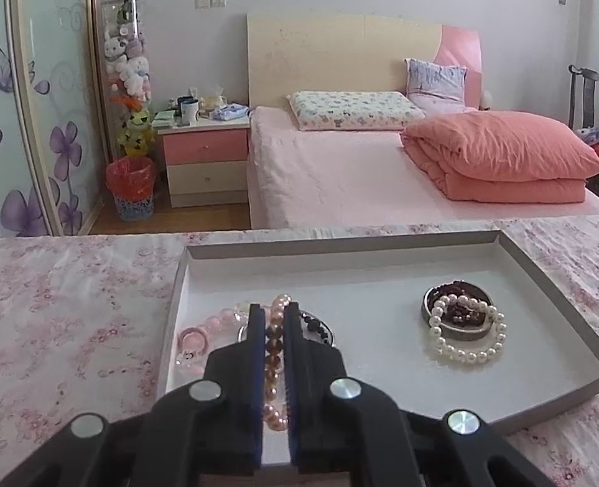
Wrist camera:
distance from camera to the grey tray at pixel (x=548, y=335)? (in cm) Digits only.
28.3
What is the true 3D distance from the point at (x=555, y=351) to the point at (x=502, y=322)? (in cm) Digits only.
6.1
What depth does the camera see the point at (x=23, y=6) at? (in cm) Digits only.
95.9
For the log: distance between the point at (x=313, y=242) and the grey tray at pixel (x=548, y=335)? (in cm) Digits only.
23.8
